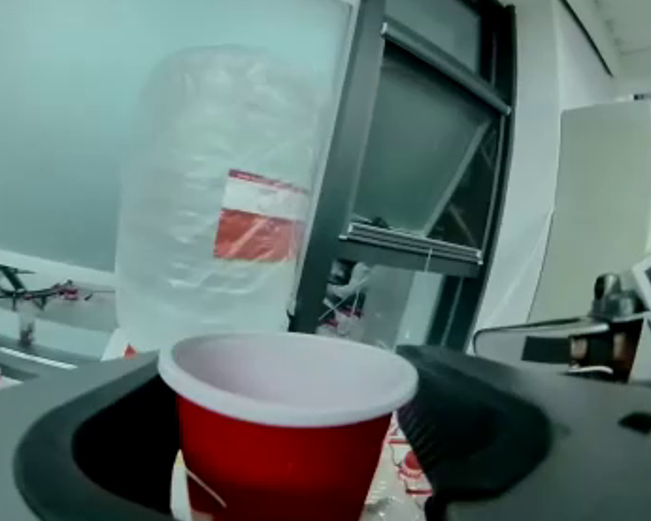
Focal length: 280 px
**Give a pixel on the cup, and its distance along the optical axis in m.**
[282, 472], 0.06 m

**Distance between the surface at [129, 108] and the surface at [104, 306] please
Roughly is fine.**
Roughly 1.03 m

